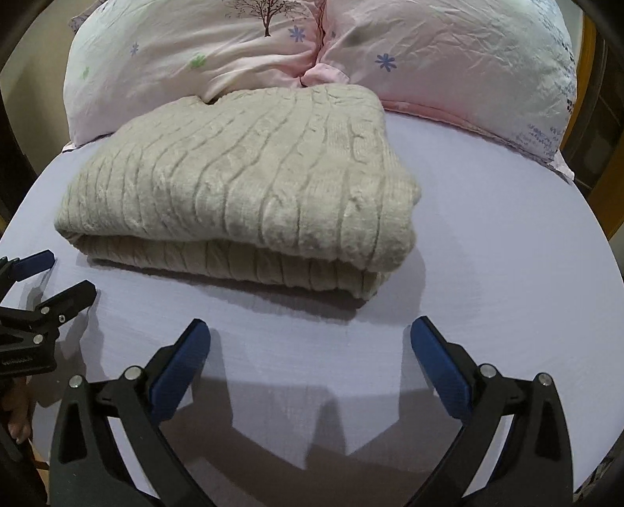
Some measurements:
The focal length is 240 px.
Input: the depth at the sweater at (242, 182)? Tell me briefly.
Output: Maybe 8.3 cm.
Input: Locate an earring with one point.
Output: No earring in view, so I can't say.
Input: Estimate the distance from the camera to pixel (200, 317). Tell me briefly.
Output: 10.8 cm.
